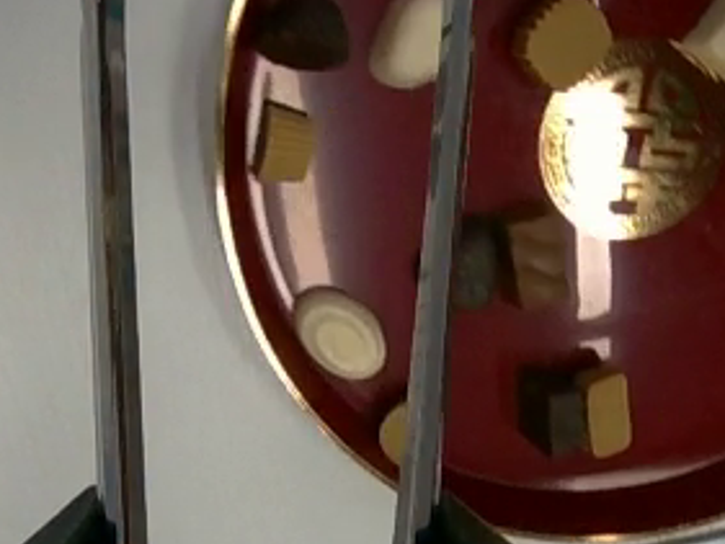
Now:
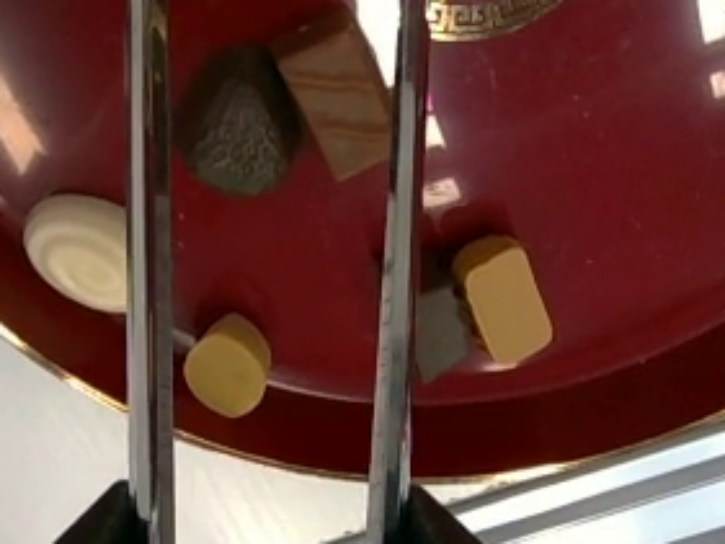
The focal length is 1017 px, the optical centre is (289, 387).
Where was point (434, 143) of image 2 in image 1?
[583, 298]
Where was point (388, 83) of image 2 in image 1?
[567, 253]
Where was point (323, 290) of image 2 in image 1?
[481, 388]
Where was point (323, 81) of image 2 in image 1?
[532, 243]
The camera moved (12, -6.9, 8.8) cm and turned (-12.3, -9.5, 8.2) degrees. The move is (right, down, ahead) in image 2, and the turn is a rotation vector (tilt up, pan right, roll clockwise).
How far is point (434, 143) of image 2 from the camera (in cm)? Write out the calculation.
Match in image 1: (583, 298)
Lens distortion: small
Without the rotation = (583, 298) rotated by (12.3, 9.5, -8.2) degrees = (762, -3)
Disparity in x = 762 - 434 = 328 px
Pixels from centre = 762 - 289 = 473 px
Depth = (focal length * move right - pixels from centre * move ahead) / disparity = (1017 * 12 - 473 * 8.8) / 328 = (12204 - 4162.4) / 328 = 8041.6 / 328 = 24.5 cm
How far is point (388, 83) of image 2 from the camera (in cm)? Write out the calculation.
Match in image 1: (567, 253)
Lens distortion: small
Without the rotation = (567, 253) rotated by (12.3, 9.5, -8.2) degrees = (740, -53)
Disparity in x = 740 - 388 = 352 px
Pixels from centre = 740 - 289 = 451 px
Depth = (focal length * move right - pixels from centre * move ahead) / disparity = (1017 * 12 - 451 * 8.8) / 352 = (12204 - 3968.8) / 352 = 8235.2 / 352 = 23.4 cm
